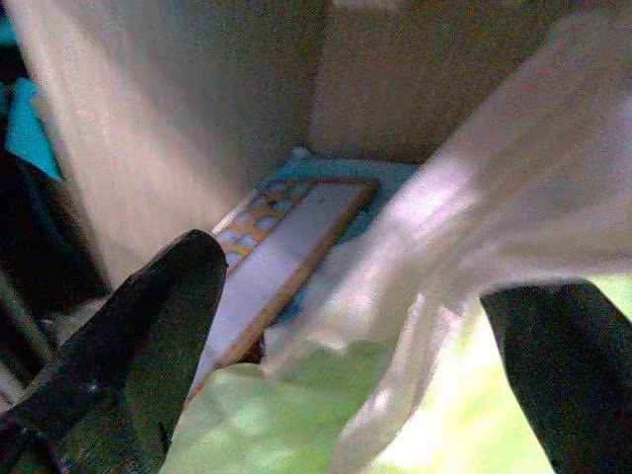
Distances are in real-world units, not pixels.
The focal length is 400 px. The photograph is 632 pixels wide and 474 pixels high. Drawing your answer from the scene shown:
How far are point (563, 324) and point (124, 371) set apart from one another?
7.3 centimetres

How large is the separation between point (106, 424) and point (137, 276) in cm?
2.8

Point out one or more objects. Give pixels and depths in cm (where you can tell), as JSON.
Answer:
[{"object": "pale cloth", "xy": [465, 197]}, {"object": "flat patterned box", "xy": [285, 248], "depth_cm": 49.5}]

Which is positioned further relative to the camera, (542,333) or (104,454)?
(542,333)

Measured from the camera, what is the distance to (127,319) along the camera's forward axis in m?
0.064

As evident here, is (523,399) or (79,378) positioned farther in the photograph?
(523,399)

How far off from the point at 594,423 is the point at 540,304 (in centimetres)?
2.1

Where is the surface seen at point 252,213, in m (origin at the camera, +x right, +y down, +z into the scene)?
(-0.095, -0.032, 0.590)

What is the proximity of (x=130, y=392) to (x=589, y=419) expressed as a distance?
7.4 centimetres

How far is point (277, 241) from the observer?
20.11 inches

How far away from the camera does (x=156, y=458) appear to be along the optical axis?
7.0 cm

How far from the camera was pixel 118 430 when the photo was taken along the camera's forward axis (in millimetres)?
58

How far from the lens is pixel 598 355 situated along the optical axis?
0.065m

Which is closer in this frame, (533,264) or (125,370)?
(125,370)

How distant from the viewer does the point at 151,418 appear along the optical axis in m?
0.067

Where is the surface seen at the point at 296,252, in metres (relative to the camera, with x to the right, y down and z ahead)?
(-0.024, 0.020, 0.484)

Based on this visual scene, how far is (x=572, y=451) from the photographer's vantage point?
71 millimetres

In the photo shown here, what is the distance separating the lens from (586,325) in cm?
6.7
